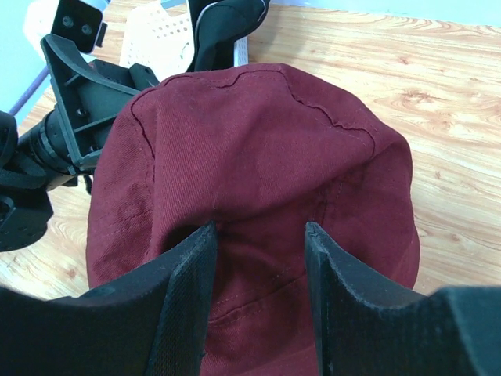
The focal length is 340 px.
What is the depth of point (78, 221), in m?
0.56
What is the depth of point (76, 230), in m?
0.55
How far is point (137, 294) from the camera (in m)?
0.07
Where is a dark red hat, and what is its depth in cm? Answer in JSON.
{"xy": [247, 146], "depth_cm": 14.4}
